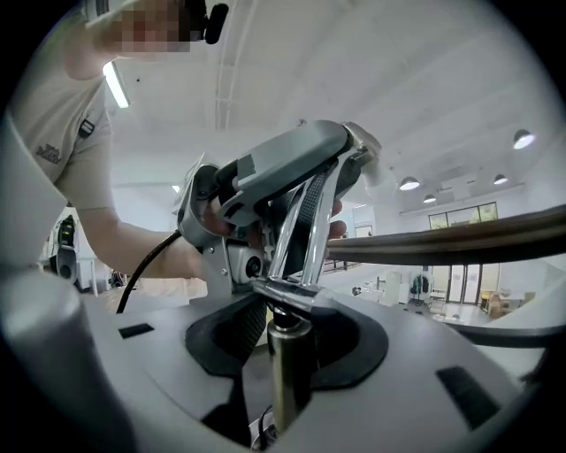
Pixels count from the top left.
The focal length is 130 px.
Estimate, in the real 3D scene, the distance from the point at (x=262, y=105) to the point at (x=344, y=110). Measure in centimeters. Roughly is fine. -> 182 centimeters
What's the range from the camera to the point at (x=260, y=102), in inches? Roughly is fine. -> 82 inches
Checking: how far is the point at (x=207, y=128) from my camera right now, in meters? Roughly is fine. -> 2.32 meters
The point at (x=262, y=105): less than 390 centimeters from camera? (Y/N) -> Y
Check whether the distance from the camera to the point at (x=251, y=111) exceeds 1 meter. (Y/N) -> Y
